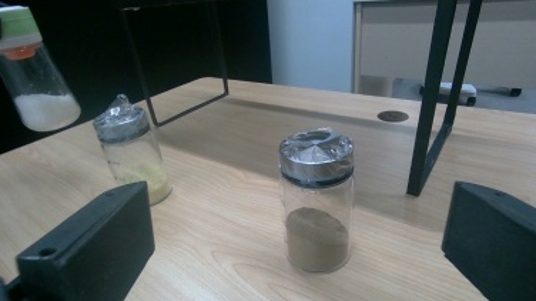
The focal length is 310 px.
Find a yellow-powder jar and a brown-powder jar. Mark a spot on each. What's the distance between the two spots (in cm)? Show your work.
Yellow-powder jar: pixel (129, 149), depth ~ 34.7 cm
Brown-powder jar: pixel (315, 199), depth ~ 23.4 cm
Offset across the image ~ 19.8 cm
Depth offset = 34.7 - 23.4 = 11.3 cm
Distance = sqrt(offset across the image**2 + depth offset**2) = sqrt(19.8**2 + 11.3**2) = 22.8 cm
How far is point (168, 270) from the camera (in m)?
0.309
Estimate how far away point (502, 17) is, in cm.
126.0
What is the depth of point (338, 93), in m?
0.716
